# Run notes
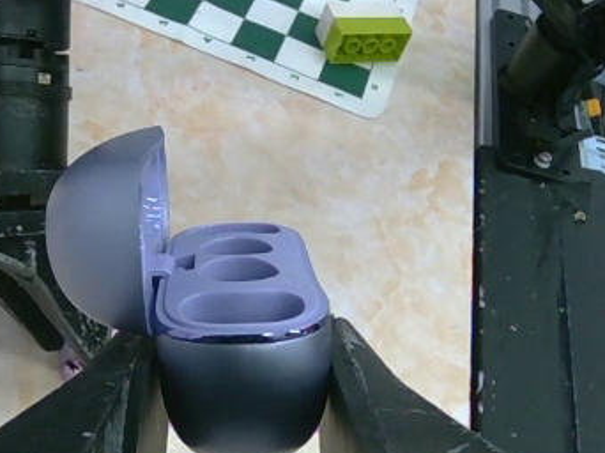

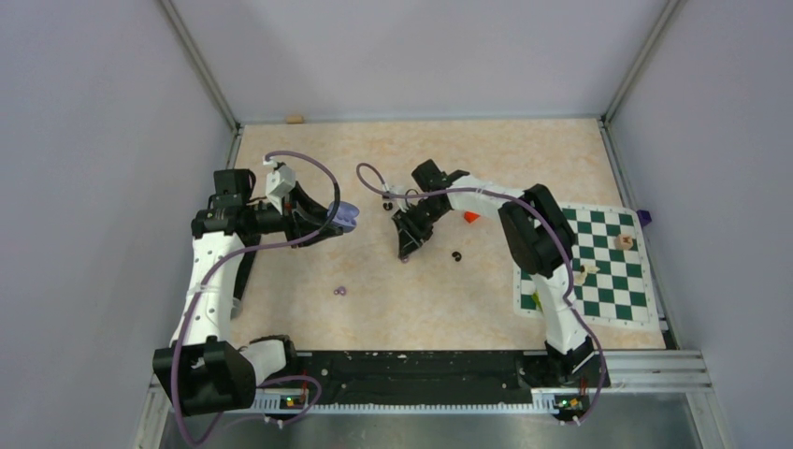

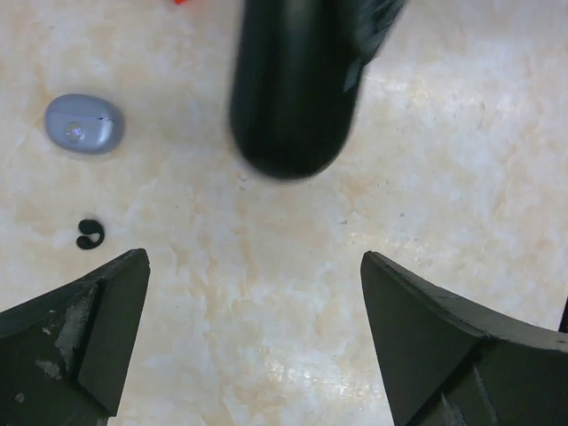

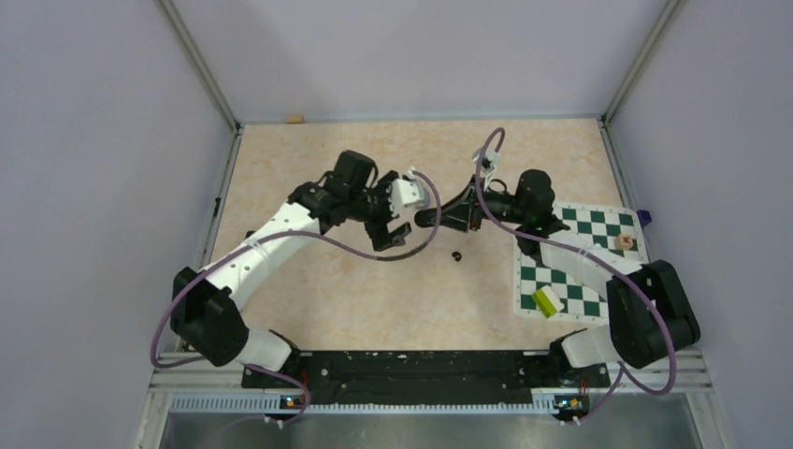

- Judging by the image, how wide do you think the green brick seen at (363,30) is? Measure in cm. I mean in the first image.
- 4.9 centimetres
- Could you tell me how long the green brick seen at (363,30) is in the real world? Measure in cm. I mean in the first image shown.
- Around 7.6 centimetres, longest side.
